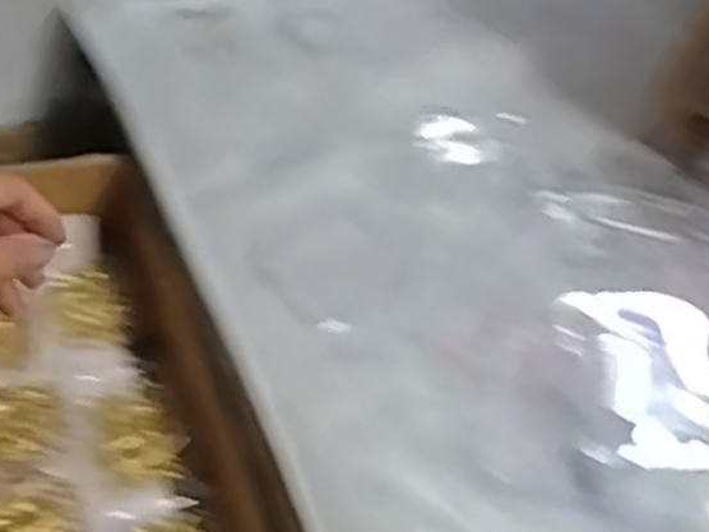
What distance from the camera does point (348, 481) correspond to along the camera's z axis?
46.6 centimetres

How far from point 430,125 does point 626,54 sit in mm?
162

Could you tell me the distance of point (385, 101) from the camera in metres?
0.631

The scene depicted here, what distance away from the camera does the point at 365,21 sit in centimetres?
68.1

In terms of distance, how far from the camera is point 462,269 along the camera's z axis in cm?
55.4

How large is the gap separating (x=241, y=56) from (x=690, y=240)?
0.980 ft

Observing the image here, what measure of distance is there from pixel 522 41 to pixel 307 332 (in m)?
0.293

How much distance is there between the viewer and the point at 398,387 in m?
0.505

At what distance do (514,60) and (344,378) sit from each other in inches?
11.31

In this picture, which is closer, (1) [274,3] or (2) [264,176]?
(2) [264,176]

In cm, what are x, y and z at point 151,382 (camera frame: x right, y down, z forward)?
(-12.4, 7.1, 56.5)

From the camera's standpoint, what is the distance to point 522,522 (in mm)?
464

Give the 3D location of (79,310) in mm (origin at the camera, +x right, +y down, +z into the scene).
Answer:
(-174, 29, 579)

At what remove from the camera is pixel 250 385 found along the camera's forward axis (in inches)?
19.32

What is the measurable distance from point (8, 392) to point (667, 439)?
35.1 centimetres

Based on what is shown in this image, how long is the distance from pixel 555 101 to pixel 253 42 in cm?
20.5

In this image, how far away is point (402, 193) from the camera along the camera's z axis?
586 mm

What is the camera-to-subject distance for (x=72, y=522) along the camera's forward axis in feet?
1.626

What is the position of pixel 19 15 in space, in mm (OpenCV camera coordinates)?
(-235, -176, 632)
